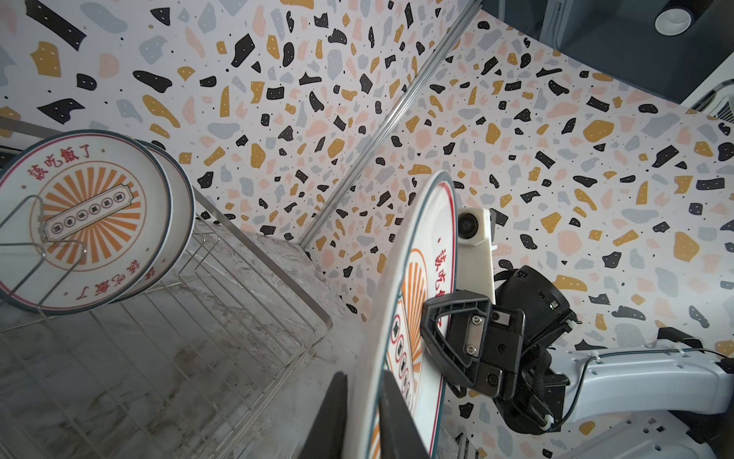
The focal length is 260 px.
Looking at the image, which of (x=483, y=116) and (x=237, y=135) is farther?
(x=483, y=116)

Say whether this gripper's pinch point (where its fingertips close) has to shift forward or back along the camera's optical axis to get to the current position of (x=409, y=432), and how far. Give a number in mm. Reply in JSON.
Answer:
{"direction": "back", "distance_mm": 29}

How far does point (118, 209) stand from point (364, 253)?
0.67m

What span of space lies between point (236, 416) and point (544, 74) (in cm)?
105.3

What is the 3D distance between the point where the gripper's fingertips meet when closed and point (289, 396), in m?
0.36

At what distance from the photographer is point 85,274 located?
0.847ft

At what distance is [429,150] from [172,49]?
68.4 centimetres

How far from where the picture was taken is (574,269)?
658mm

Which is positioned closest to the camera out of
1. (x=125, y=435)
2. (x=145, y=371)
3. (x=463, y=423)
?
(x=125, y=435)

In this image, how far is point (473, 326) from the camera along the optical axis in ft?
0.66

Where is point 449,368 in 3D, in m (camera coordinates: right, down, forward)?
(0.061, 0.084, 0.181)

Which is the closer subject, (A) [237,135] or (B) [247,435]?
(B) [247,435]

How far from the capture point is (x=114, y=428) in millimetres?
234

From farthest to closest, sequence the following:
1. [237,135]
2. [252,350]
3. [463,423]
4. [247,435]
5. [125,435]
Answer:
1. [463,423]
2. [237,135]
3. [252,350]
4. [247,435]
5. [125,435]

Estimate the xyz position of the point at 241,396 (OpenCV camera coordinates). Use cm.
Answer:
(-16.1, 19.1, 34.0)

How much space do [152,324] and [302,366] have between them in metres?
0.24

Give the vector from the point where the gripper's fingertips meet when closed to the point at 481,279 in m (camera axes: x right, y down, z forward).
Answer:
(0.106, -0.020, 0.134)

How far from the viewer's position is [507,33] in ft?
2.61

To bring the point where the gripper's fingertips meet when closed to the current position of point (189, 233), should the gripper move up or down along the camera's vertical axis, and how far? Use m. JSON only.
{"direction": "up", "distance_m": 0.060}

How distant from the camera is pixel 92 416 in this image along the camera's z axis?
0.23 m

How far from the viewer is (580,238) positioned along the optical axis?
665mm

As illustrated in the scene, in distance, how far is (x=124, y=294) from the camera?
0.865ft

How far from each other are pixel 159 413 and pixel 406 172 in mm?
801

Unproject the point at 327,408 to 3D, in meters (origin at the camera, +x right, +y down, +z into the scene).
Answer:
(-0.010, 0.045, 0.074)

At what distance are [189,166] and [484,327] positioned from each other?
62.1 centimetres

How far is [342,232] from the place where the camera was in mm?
924

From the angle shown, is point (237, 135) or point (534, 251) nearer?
point (237, 135)
